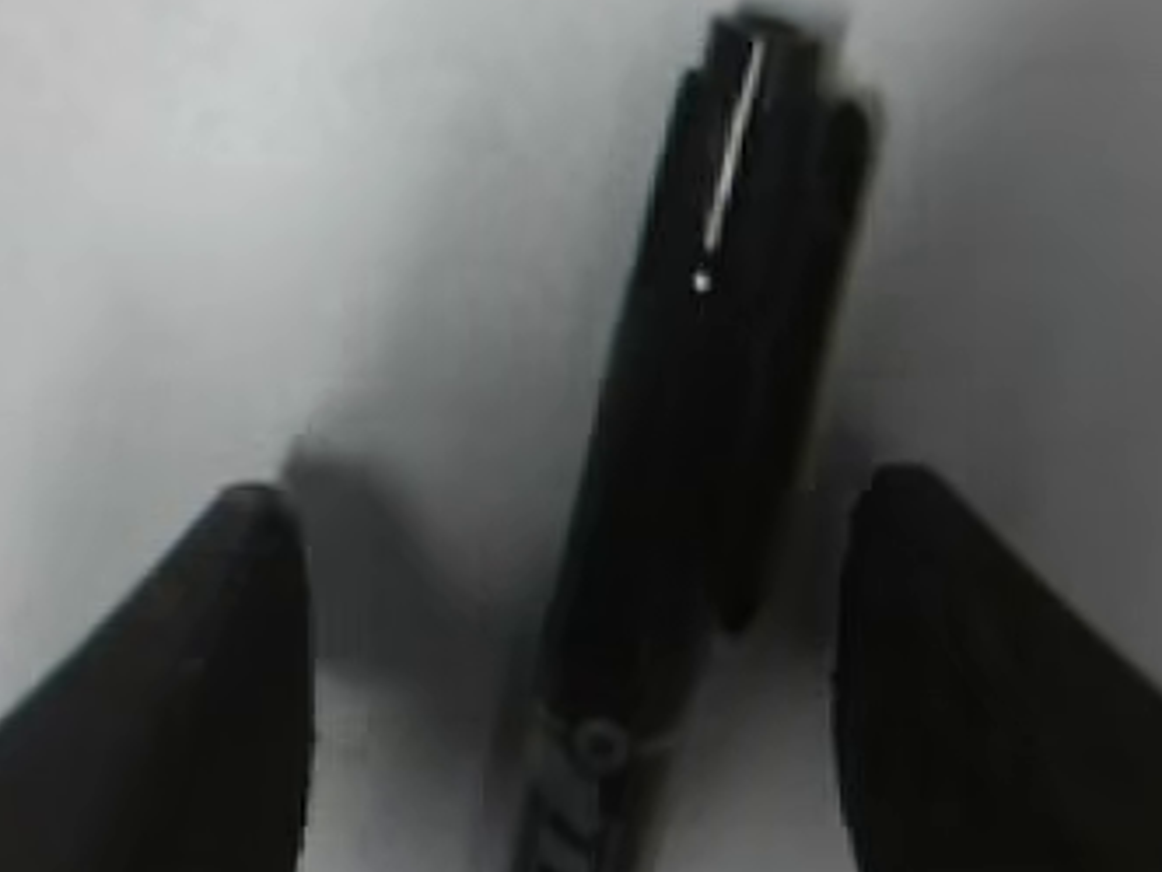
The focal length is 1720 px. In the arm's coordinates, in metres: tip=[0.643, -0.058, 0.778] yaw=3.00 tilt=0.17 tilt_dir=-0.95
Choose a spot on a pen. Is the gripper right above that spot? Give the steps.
Pen: at (705, 393)
Where the gripper would land: (585, 622)
Error right in the picture ≈ 0.008 m
Error up in the picture ≈ 0.019 m
Picture right, in the arm's axes = (cos(yaw), sin(yaw)) = (cos(3.00), sin(3.00)) = (-0.990, 0.141)
Picture up, in the arm's axes = (-sin(yaw), cos(yaw)) = (-0.141, -0.990)
Move = error right × picture right + error up × picture up = 0.008 × (-0.990, 0.141) + 0.019 × (-0.141, -0.990) = (-0.011, -0.018) m
Target = tip + move = (0.643, -0.058) + (-0.011, -0.018) = (0.632, -0.076) m
Length of the move = √((-0.011)² + (-0.018)²) = 0.021 m
Lined up (within 0.02 m)? 0.021 ≥ 0.02, so no
